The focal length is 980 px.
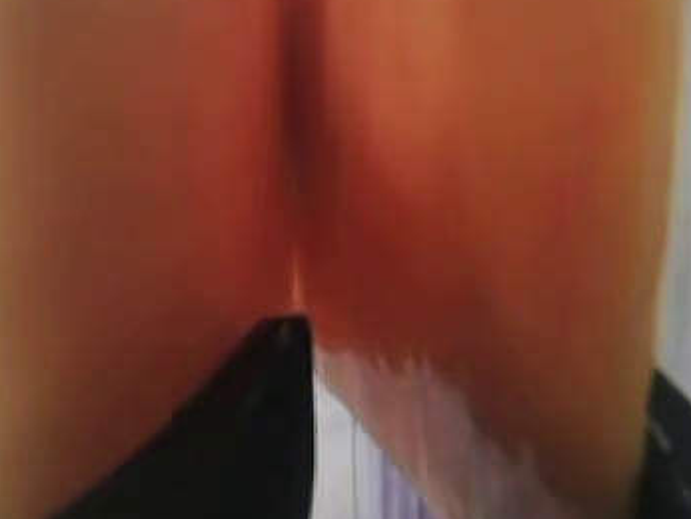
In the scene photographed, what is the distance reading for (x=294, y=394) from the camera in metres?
0.11

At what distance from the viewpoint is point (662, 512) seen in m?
0.08

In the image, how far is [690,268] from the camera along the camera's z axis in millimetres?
166

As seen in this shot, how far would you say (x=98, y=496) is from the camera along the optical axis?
0.08 metres

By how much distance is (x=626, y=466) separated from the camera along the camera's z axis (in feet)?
0.29
